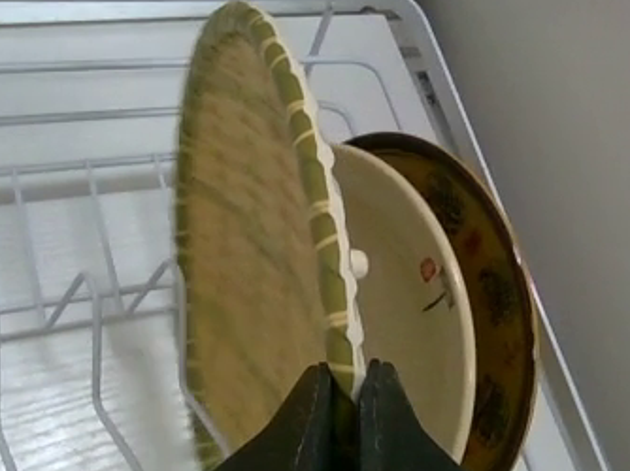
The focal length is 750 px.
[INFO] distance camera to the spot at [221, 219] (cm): 26
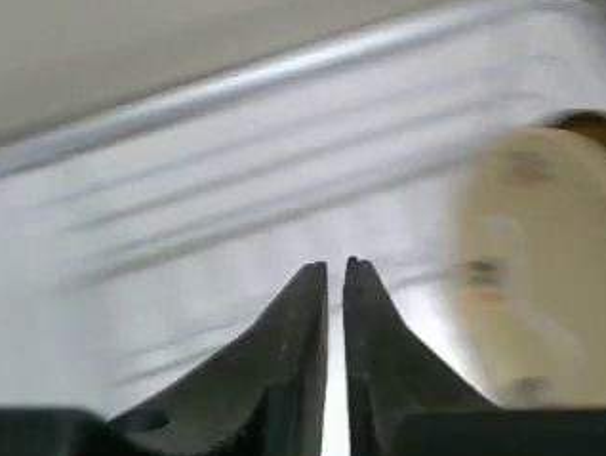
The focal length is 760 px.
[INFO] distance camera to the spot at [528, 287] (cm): 38
